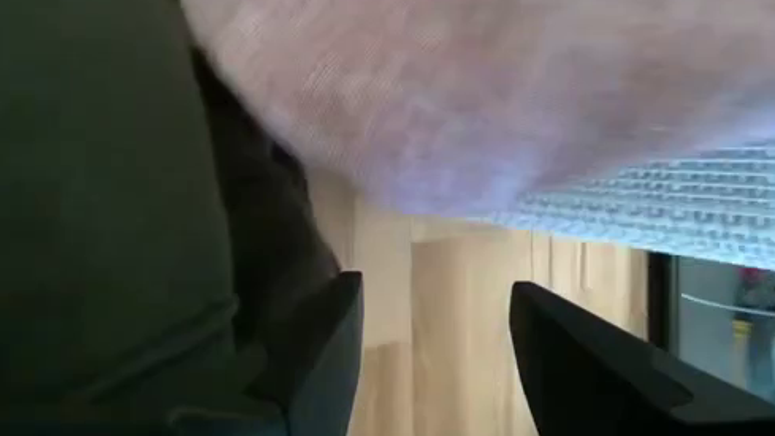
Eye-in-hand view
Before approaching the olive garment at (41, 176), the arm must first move 76 mm to the left and 30 mm up.
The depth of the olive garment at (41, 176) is 96 mm.
